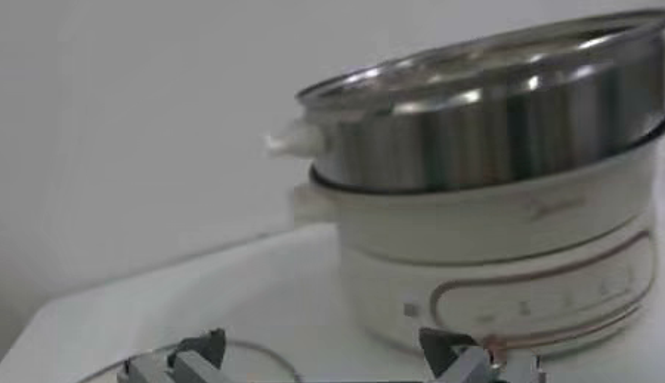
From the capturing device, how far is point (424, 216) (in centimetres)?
34.9

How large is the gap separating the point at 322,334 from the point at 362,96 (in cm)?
23.8

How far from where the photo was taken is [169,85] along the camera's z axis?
2.194 ft

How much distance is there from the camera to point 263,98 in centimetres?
70.4

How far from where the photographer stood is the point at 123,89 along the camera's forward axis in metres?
0.655

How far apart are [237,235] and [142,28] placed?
12.59 inches

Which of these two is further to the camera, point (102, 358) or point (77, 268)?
point (77, 268)

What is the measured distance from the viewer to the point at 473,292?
353 millimetres

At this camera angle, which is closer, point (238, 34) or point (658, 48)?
point (658, 48)

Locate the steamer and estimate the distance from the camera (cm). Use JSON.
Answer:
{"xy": [486, 110], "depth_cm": 30.8}

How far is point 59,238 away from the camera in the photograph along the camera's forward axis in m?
0.679

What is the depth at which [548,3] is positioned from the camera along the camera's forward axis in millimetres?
768

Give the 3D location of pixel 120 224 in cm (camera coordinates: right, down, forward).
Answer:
(-31.4, 4.8, 69.5)

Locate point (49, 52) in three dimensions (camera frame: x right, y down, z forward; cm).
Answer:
(-37.3, -18.3, 62.3)

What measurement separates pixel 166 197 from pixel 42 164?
174 mm

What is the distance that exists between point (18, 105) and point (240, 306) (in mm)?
409

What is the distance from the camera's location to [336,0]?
0.696m

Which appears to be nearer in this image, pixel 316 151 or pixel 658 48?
pixel 658 48
